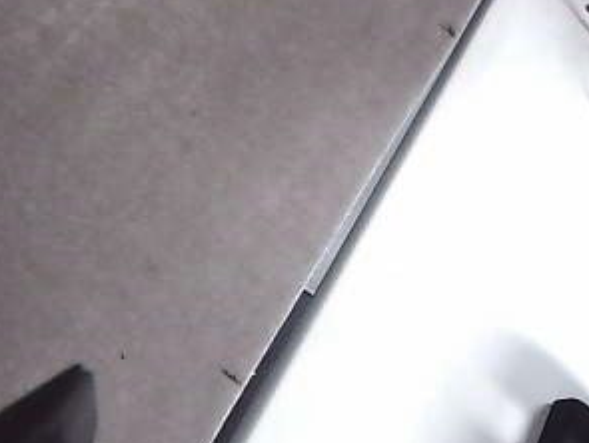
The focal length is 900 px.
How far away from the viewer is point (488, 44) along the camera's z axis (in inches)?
19.13

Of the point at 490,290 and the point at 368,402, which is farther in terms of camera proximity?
the point at 490,290

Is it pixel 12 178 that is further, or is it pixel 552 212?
pixel 552 212

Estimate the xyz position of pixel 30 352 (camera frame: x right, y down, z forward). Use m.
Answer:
(-0.100, 0.050, 0.358)

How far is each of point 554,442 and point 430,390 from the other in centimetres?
6.8

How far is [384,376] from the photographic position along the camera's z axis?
413 millimetres

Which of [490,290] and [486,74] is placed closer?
[490,290]

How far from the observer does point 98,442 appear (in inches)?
14.18

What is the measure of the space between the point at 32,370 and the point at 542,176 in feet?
0.896

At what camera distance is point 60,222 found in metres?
0.373

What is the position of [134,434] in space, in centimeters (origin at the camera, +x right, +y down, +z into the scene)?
(-6.2, 8.3, 36.6)

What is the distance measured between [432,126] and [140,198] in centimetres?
15.7

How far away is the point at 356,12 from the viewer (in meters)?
0.457

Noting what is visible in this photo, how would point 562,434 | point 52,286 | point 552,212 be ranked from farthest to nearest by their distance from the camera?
point 552,212
point 562,434
point 52,286

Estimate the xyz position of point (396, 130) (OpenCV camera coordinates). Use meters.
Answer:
(0.051, -0.046, 0.451)

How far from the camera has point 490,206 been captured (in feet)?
1.510

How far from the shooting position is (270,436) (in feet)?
1.268

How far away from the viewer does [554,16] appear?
20.07 inches

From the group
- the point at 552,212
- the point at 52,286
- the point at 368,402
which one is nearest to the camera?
the point at 52,286

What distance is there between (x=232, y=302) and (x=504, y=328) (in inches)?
5.54

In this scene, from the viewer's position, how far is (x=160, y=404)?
37.2 centimetres

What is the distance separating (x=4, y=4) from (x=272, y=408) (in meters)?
0.203

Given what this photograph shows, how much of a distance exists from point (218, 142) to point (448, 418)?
165mm
